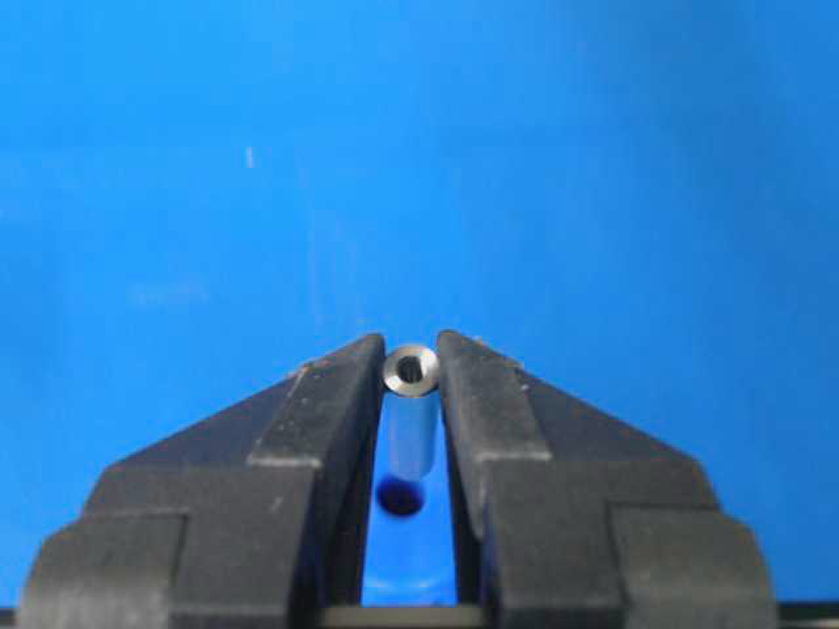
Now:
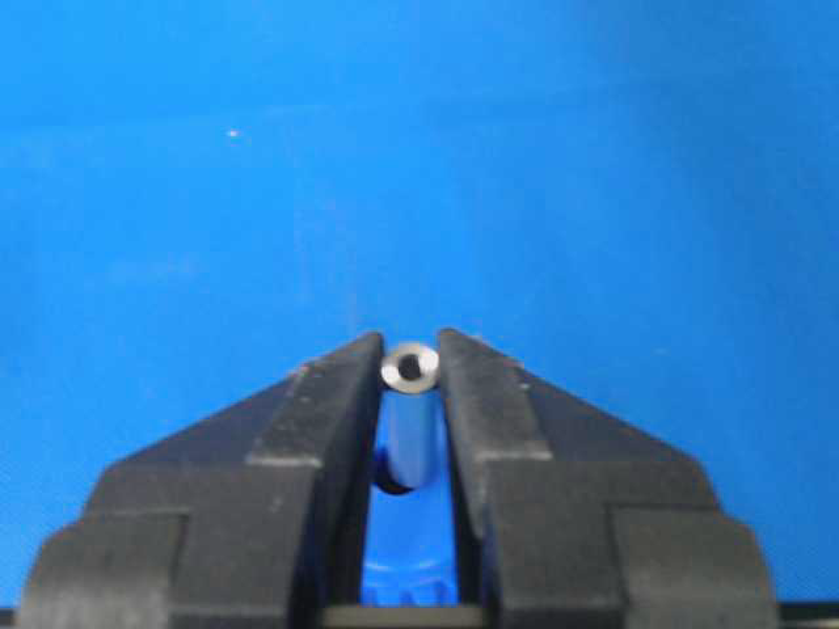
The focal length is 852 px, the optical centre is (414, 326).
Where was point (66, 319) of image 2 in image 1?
[100, 361]
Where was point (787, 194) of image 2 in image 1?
[774, 257]
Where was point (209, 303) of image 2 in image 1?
[233, 349]
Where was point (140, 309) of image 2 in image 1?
[169, 354]
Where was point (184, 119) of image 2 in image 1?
[212, 173]
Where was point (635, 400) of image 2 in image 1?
hidden
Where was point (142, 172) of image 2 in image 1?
[172, 222]
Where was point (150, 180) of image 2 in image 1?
[179, 230]
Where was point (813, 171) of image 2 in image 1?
[799, 235]
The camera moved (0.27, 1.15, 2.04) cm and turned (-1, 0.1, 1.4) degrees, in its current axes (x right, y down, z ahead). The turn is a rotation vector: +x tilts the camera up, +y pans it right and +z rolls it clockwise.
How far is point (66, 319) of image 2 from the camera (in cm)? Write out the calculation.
Match in image 1: (100, 361)
Lens distortion: small
Without the rotation = (100, 361) rotated by (1, -0.1, -1.4) degrees = (99, 354)
Shift in y = 354 − 319 = 35 px
Pixels from centre = 354 − 326 = 28 px
Depth = (focal length × move down − pixels from centre × move ahead) ÷ shift = (852 × 1.15 − 28 × 2.04) ÷ 35 = (979.8 − 57.12) ÷ 35 = 922.68 ÷ 35 = 26.4 cm
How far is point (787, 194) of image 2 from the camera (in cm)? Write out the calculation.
Match in image 1: (774, 257)
Lens distortion: small
Without the rotation = (774, 257) rotated by (1, -0.1, -1.4) degrees = (771, 233)
Shift in y = 233 − 194 = 39 px
Pixels from centre = 233 − 326 = -93 px
Depth = (focal length × move down − pixels from centre × move ahead) ÷ shift = (852 × 1.15 − (-93) × 2.04) ÷ 39 = (979.8 − (-189.72)) ÷ 39 = 1169.52 ÷ 39 = 30.0 cm
